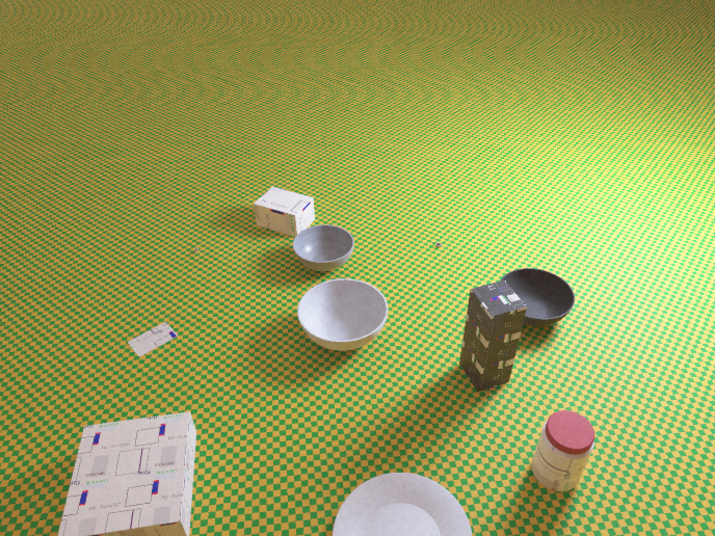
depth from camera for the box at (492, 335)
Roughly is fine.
around 1.0m
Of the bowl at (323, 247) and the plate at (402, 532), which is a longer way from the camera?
the bowl
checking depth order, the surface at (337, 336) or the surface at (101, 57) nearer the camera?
the surface at (337, 336)
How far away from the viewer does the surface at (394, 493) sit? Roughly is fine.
around 0.9m
